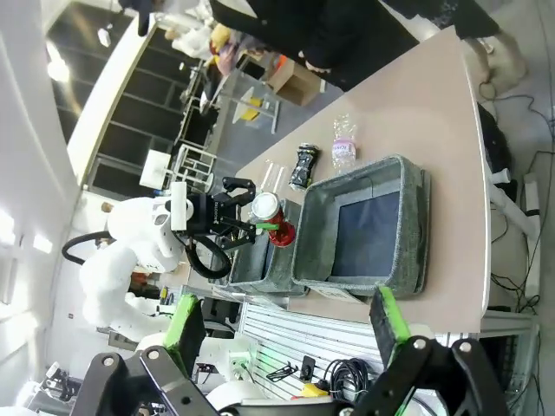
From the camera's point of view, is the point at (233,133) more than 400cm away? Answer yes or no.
Yes
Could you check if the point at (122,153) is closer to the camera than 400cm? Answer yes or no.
No
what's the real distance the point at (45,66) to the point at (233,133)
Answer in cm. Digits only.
301.8
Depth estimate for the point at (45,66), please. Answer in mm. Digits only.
2179
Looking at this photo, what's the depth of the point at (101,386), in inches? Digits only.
3.0
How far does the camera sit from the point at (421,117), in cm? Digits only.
55.7
